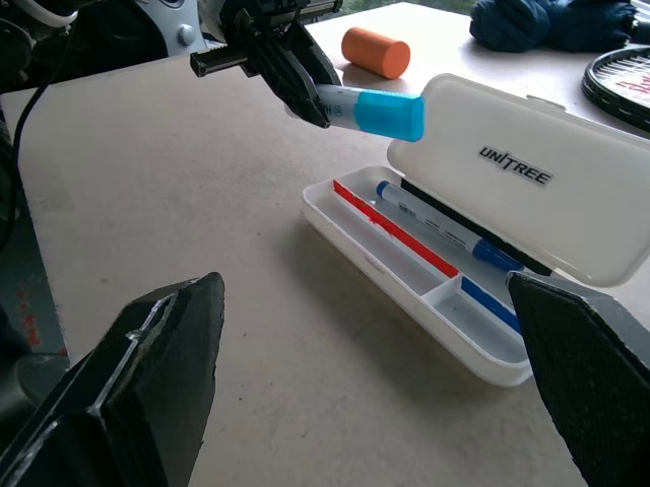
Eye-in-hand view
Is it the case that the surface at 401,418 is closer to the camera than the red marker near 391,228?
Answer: yep
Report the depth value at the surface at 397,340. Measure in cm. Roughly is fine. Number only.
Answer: 23
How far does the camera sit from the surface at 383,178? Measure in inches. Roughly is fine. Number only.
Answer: 13
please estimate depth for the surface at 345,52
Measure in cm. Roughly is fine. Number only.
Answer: 56
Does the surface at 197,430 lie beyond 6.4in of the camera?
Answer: nope
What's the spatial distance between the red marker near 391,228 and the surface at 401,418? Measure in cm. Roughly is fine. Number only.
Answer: 13
